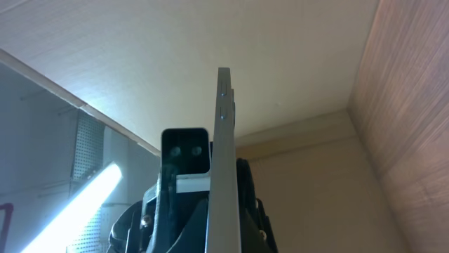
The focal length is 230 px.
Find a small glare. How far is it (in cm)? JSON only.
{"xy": [64, 228], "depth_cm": 136.6}
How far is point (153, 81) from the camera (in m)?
0.581
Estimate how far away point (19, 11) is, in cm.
37.9
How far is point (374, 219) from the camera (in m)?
0.710
